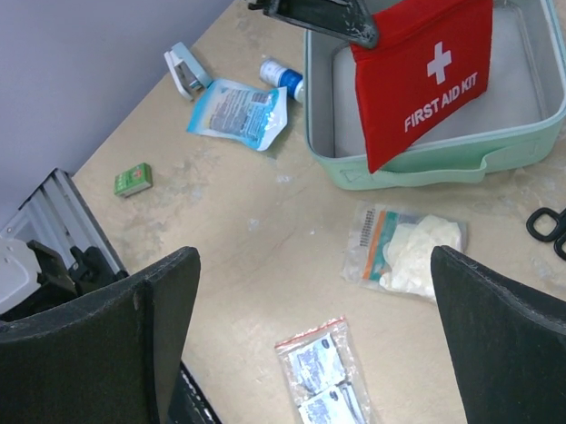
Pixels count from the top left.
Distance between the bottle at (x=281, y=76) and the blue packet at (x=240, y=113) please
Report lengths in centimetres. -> 7.7 centimetres
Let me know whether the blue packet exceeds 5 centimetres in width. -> yes
